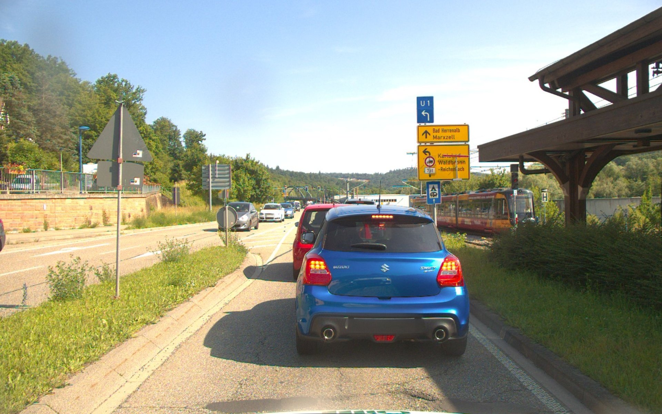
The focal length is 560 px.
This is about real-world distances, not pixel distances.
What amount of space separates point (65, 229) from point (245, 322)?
2214 cm

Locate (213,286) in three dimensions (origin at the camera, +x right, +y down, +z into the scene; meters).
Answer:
(-2.02, 1.30, 9.15)

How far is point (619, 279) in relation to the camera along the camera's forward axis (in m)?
7.76

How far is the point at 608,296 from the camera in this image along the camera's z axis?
799 cm

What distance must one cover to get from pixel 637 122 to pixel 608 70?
3706 millimetres

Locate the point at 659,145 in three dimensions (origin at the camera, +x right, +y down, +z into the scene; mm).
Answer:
(6985, -1196, 12053)

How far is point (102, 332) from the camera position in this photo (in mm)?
5698

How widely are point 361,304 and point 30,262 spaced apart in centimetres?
1190

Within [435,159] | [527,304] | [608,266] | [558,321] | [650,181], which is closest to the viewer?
[558,321]

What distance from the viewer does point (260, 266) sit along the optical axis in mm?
13199

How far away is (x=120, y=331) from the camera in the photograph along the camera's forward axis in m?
5.71

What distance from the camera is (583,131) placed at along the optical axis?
31.9 feet

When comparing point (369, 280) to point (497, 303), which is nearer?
point (369, 280)

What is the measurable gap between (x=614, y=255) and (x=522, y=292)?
134cm

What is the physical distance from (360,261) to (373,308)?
0.43 m

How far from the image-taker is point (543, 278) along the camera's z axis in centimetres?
1003

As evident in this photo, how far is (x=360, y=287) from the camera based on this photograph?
521 cm

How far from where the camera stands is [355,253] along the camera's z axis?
17.5 feet

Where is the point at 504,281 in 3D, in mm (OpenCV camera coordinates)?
(3003, 1315, 9937)

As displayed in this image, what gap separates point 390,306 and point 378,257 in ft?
1.44

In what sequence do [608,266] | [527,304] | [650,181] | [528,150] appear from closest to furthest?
[527,304] < [608,266] < [528,150] < [650,181]

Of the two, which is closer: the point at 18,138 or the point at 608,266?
the point at 608,266
